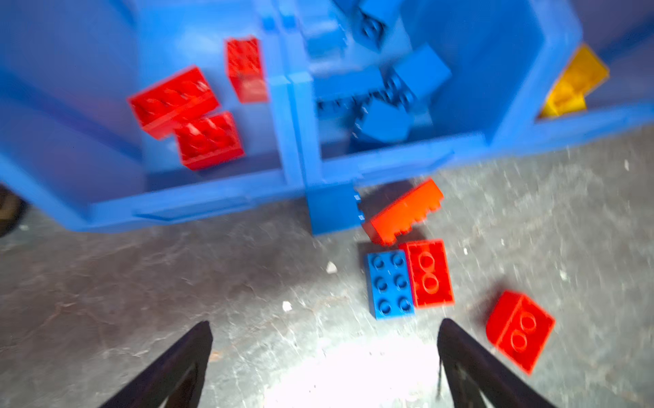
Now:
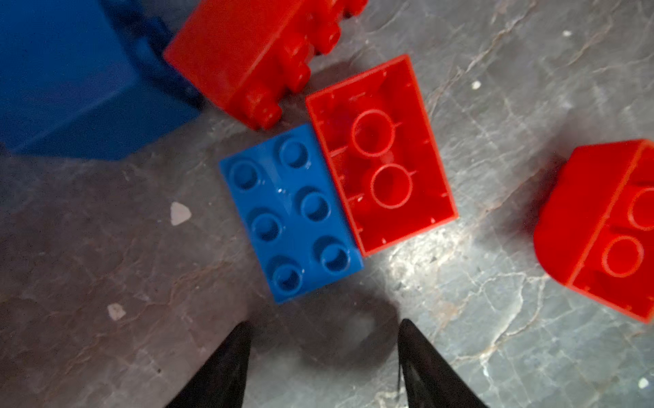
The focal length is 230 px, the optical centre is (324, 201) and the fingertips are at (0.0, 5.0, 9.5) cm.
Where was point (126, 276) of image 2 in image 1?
[297, 289]
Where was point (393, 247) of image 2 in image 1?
[427, 309]
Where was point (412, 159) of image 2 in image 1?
[439, 276]
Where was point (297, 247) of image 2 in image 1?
[391, 297]
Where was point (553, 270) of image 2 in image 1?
[491, 340]
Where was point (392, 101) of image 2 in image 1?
[434, 252]
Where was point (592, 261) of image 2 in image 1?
[506, 339]
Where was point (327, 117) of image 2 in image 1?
[407, 249]
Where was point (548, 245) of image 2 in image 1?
[491, 330]
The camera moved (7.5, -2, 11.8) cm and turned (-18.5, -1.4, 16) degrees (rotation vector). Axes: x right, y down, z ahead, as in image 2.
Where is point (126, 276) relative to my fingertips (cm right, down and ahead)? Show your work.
In image 1: (297, 289)
Lens distortion: small
Corrected for the turn = (297, 289) rotated by (18.5, 1.4, -16) degrees = (318, 215)
Disparity in x = 318 - 126 = 192 px
Pixels from centre = 318 - 324 = -6 px
Depth = (focal length × move right - pixels from centre × move ahead) / disparity = (230 × 7.5 - (-6) × 11.8) / 192 = (1725 - (-70.8)) / 192 = 1795.8 / 192 = 9.4 cm
Right of the camera ≈ -8.2 cm
Down from the camera ≈ 2.9 cm
From the fingertips = (right, down, depth) - fingertips = (-8.2, 2.9, 9.4) - (0.0, 5.0, 9.5) = (-8.2, -2.1, -0.1) cm
Between the fingers? no
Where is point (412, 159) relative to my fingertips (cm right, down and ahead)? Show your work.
In image 1: (439, 276)
Lens distortion: small
Corrected for the turn = (439, 276) rotated by (18.5, 1.4, -16) degrees = (448, 166)
Disparity in x = 448 - 412 = 36 px
Pixels from centre = 448 - 324 = 124 px
Depth = (focal length × move right - pixels from centre × move ahead) / disparity = (230 × 7.5 - 124 × 11.8) / 36 = (1725 - 1463.2) / 36 = 261.8 / 36 = 7.3 cm
Right of the camera = (x - centre x) × depth / focal length = (412 - 324) × 7.3 / 230 = 2.8 cm
Down from the camera = (y - centre y) × depth / focal length = (159 - 201) × 7.3 / 230 = -1.3 cm
From the fingertips = (right, down, depth) - fingertips = (2.8, -1.3, 7.3) - (0.0, 5.0, 9.5) = (2.8, -6.3, -2.2) cm
Between the fingers? no
